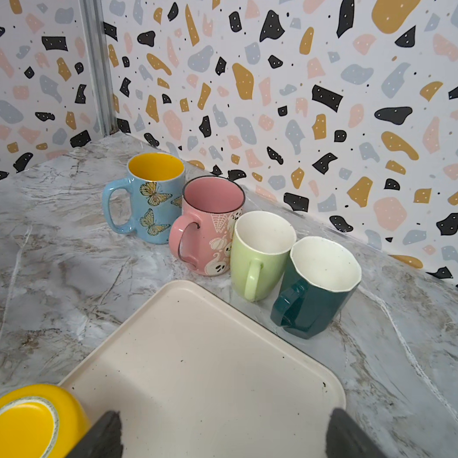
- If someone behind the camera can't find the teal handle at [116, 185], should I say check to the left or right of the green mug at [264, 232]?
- Left.
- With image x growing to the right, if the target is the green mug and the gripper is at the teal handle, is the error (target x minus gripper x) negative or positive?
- Positive.
